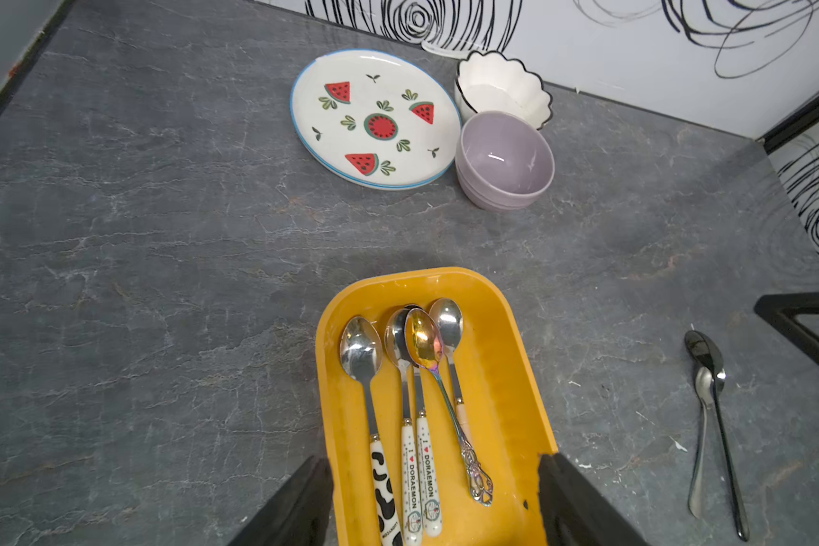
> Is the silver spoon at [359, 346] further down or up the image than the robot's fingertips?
Up.
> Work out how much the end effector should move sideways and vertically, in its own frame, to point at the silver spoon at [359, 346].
66 mm left, 83 mm down.
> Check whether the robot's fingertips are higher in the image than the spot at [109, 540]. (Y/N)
Y.
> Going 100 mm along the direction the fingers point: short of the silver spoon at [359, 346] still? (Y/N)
Y.
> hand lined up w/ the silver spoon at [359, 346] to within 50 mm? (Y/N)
N.
